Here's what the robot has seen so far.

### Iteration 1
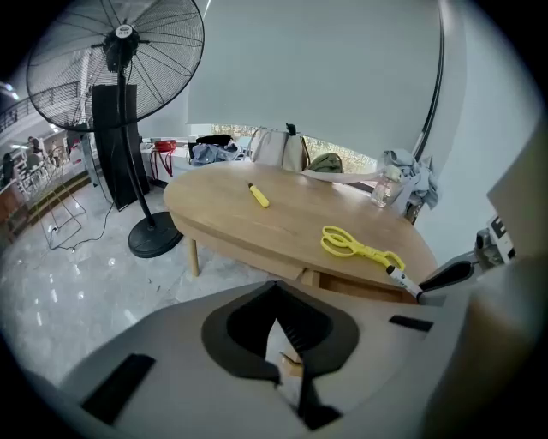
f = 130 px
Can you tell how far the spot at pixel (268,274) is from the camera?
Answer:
Around 645mm.
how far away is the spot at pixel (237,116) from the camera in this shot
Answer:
Around 735mm.
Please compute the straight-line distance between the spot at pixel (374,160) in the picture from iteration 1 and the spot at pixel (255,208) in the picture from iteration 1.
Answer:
Around 919mm.
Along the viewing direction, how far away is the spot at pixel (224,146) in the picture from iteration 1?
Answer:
Around 765mm.

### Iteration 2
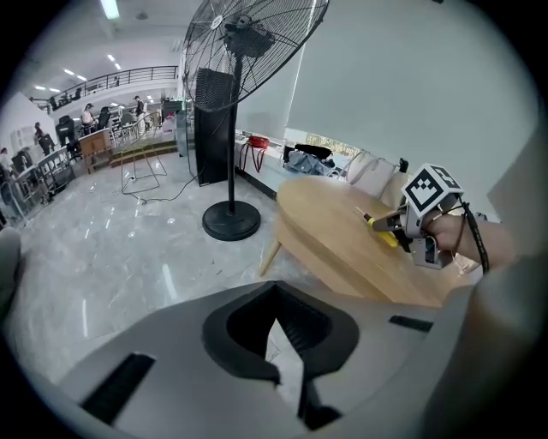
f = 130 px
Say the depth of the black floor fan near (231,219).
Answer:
Around 843mm.
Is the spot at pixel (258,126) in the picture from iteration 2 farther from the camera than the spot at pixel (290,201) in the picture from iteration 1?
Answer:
Yes.
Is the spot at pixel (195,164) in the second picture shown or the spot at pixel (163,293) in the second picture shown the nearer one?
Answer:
The spot at pixel (163,293) in the second picture shown.
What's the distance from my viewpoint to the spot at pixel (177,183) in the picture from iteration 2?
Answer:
Around 1162mm.
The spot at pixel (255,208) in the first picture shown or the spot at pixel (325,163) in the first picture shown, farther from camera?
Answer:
The spot at pixel (325,163) in the first picture shown.
